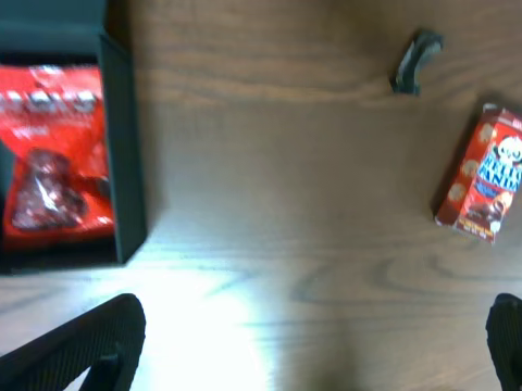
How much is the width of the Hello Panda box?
roughly 6.8 cm
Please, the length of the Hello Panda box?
roughly 13.9 cm
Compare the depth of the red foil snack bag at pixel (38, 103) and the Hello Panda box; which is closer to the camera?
the red foil snack bag
